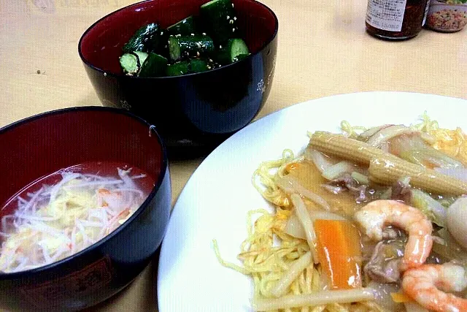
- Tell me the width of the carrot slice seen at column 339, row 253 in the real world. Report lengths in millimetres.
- 24 mm.
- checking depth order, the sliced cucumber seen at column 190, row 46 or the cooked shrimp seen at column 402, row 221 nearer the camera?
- The cooked shrimp.
